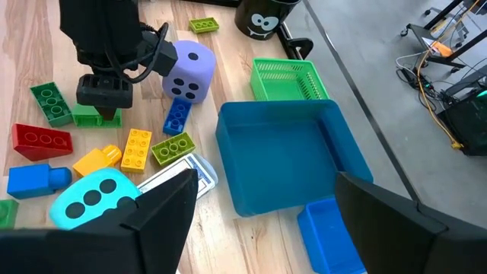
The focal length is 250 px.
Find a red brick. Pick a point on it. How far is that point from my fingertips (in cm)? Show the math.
Where the fingertips would meet: pixel (268, 179), depth ≈ 10.9 cm
Red brick: pixel (42, 141), depth ≈ 32.4 cm
Ahead = object depth - fingertip depth = 32.4 - 10.9 = 21.5 cm
Right of the fingertips ≈ -27.8 cm
Down from the fingertips ≈ -1.4 cm
Distance = sqrt(ahead^2 + right^2 + down^2) = sqrt(21.5^2 + (-27.8)^2 + (-1.4)^2) = 35.2 cm
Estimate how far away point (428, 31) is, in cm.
286.8
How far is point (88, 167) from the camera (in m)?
0.325
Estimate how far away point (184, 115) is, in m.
0.426
